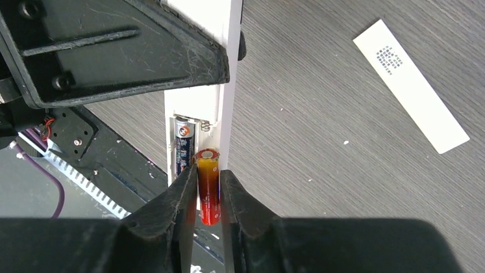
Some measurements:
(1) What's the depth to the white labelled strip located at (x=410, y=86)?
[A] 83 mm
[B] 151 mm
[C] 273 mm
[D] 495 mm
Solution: [C] 273 mm
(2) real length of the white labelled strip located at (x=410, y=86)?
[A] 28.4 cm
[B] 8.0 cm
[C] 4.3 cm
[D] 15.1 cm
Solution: [D] 15.1 cm
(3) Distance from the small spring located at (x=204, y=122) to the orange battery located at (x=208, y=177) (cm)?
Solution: 2.6 cm.
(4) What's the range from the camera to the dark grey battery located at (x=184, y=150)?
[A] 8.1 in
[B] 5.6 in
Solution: [B] 5.6 in
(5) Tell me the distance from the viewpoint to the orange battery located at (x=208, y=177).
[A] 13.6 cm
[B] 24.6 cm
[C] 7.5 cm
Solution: [A] 13.6 cm
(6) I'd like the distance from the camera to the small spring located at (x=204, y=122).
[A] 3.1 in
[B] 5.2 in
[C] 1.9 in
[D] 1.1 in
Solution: [B] 5.2 in
